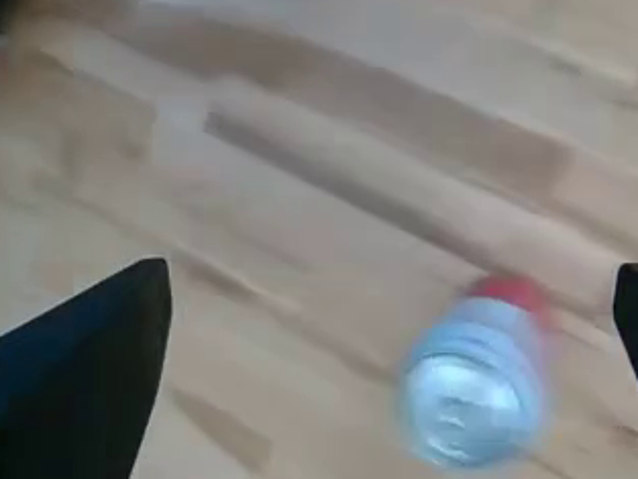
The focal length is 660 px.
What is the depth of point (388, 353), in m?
0.426
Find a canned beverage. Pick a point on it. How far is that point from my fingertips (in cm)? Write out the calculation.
Where the fingertips would meet: at (411, 286), depth ~ 10.9 cm
Canned beverage: at (471, 400), depth ~ 27.9 cm
Forward = object depth - fingertip depth = 27.9 - 10.9 = 17.0 cm
Right of the fingertips ~ 4.2 cm
Down from the fingertips ~ 7.7 cm
Straight-line distance = sqrt(forward**2 + right**2 + down**2) = sqrt(17.0**2 + 4.2**2 + 7.7**2) = 19.1 cm
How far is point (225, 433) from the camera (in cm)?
48.0
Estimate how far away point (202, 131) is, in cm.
46.4
